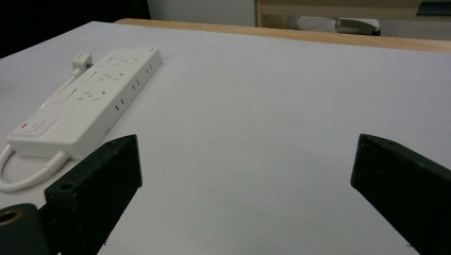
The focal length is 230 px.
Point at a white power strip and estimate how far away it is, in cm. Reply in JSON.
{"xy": [68, 126], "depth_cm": 23.5}
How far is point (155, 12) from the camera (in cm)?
158.6
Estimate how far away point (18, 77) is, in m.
0.405
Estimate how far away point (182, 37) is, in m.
0.459
